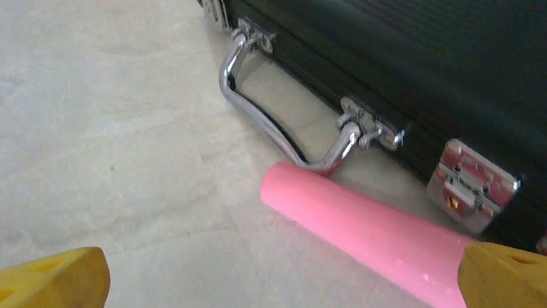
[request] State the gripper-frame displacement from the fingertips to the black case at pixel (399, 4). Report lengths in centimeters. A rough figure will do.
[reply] right 5 centimeters, up 5 centimeters, forward 10 centimeters
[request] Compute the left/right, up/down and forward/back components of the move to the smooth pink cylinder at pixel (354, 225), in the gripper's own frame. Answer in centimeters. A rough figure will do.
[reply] right 3 centimeters, down 2 centimeters, forward 4 centimeters
